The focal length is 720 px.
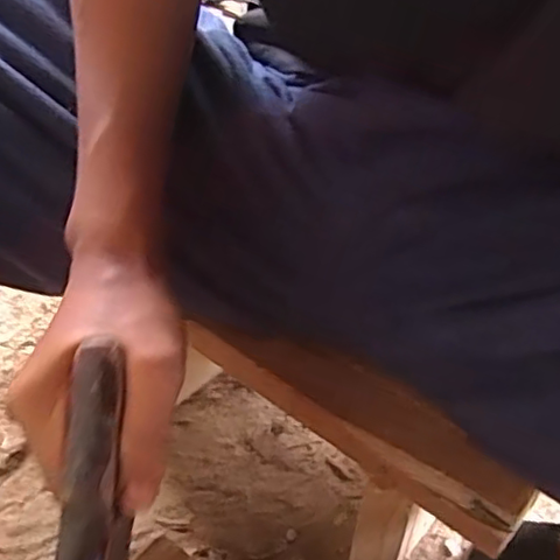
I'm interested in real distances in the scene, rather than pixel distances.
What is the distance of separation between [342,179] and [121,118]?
0.349 ft

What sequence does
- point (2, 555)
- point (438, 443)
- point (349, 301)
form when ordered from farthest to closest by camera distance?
point (2, 555), point (438, 443), point (349, 301)

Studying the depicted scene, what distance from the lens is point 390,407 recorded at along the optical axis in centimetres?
42.3

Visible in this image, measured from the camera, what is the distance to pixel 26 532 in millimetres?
517

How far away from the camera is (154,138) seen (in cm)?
34.5

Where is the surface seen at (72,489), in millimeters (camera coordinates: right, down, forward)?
(-79, 80, 273)

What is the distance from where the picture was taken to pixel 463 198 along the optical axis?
0.303 m

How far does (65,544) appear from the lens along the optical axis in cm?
26.6

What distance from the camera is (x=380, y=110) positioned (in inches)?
13.16

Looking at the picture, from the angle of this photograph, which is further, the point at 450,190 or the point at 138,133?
the point at 138,133

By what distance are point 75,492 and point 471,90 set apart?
0.226 metres

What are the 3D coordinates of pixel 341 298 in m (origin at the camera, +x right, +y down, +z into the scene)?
(0.031, 0.009, 0.363)

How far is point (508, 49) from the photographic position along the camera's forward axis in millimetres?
295

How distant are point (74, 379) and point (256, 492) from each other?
294mm

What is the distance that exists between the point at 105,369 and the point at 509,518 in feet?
0.757

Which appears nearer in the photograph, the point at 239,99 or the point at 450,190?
the point at 450,190

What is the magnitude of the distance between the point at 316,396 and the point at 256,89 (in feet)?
0.587

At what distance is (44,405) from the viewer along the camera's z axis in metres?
0.283

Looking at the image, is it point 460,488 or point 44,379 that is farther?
point 460,488

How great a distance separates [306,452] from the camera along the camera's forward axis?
56.6 cm

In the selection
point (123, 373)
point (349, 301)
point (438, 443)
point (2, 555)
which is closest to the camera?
point (123, 373)

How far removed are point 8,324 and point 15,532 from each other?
0.223m

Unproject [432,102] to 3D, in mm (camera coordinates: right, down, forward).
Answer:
(65, -76, 317)
